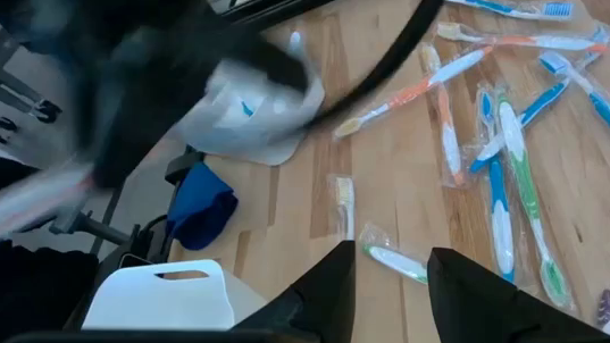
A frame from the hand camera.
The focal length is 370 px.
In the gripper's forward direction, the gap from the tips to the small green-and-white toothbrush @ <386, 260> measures one hundred eighty millimetres.
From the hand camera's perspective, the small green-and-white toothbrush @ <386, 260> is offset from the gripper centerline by one hundred nine millimetres down.
